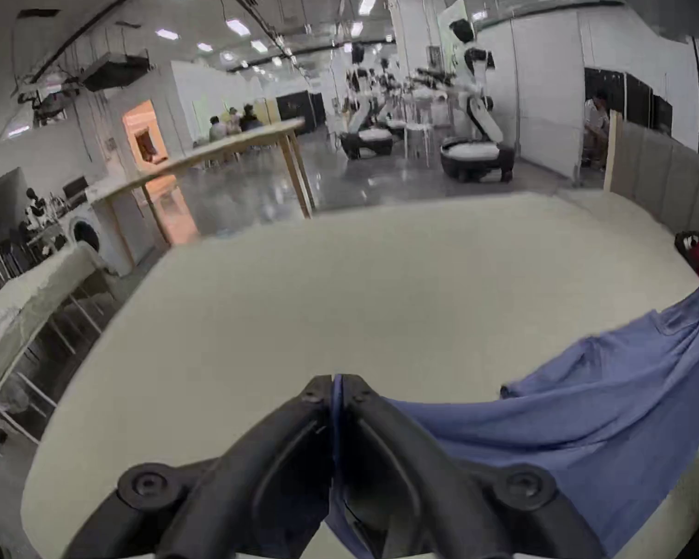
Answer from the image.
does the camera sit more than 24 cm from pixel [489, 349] Yes
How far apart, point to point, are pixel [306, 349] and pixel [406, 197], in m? 1.972 m
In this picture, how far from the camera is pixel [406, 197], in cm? 215.0 cm
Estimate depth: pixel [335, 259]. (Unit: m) 0.674 m
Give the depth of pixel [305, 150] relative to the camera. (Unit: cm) 494.5 cm
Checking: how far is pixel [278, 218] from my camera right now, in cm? 222.7 cm
